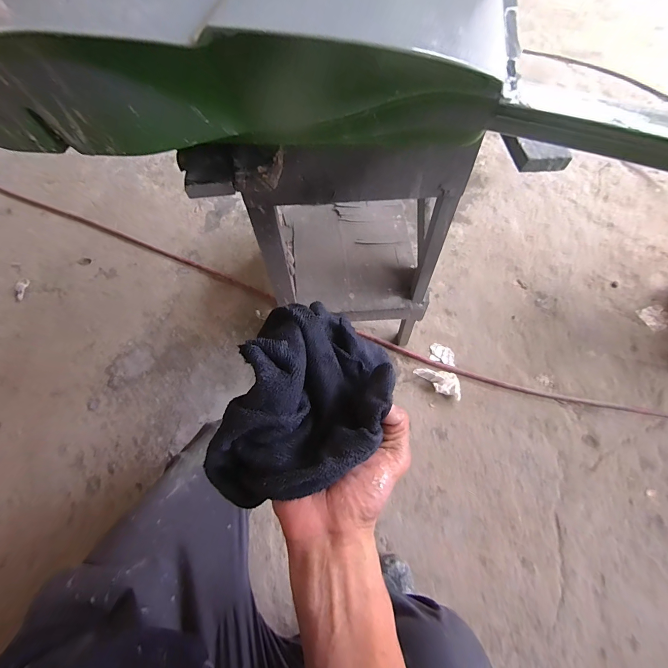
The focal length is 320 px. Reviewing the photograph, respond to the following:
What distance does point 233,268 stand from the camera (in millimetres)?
1100

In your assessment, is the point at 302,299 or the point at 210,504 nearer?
the point at 210,504

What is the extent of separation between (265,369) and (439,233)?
0.47 meters

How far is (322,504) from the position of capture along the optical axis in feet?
0.74

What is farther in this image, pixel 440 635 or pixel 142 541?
pixel 142 541

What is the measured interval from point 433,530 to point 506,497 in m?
0.19

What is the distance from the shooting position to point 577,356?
94.5cm

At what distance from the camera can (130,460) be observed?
0.83 metres

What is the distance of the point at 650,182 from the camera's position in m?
1.28

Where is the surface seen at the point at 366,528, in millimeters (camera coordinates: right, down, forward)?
(23, 137, 229)

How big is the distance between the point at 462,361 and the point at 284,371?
0.81 m

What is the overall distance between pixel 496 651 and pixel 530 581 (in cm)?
15.1

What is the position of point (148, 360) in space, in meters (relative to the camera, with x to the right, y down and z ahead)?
(-0.547, 0.078, 0.955)

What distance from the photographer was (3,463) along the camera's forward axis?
2.733 ft

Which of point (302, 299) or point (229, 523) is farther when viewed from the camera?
point (302, 299)

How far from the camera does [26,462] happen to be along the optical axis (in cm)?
84.0

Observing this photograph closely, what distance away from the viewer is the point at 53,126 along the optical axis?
0.24 m

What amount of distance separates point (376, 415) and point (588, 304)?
1101 millimetres

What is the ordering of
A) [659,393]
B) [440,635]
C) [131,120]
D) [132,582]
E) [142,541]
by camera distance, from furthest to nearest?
[659,393]
[142,541]
[132,582]
[440,635]
[131,120]

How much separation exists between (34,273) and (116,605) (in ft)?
3.88

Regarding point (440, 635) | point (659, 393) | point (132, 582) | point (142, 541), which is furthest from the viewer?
point (659, 393)

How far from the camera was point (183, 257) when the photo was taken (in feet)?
3.70

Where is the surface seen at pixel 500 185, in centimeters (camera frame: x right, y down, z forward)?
(64.6, -57.4, 125.9)
